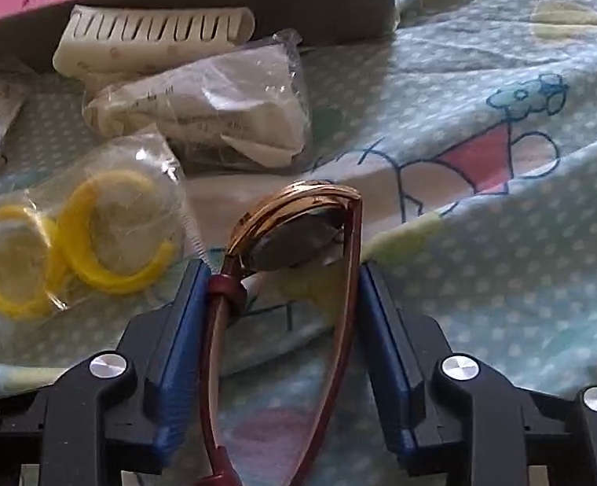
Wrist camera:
Q1. For the spot at pixel (x=262, y=152) and the spot at pixel (x=156, y=377), which is farther from the camera?
A1. The spot at pixel (x=262, y=152) sits farther back.

Q2. Find the distance between the spot at pixel (x=72, y=204) and the camera. Report lengths in meters.
A2. 0.136 m, roughly.

Q3. Where along the depth axis is the spot at pixel (x=388, y=360), counting from the camera, in meters?
A3. The depth is 0.088 m.

